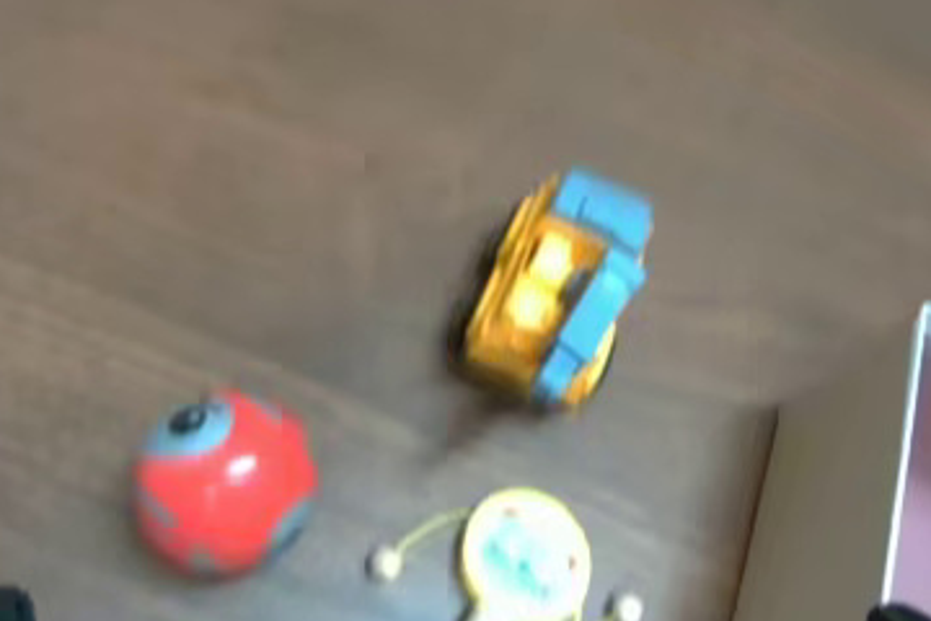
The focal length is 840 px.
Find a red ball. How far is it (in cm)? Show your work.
Position in the image: (226, 469)
Endpoints: (226, 392), (226, 575)
Size in pixels = 575 - 392 = 183 px
True size: about 5.8 cm
Depth = focal length * true size / size in pixels = 840 * 5.8 / 183 = 26.6 cm
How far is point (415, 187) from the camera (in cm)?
40.3
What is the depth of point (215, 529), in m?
0.255
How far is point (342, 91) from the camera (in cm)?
42.1
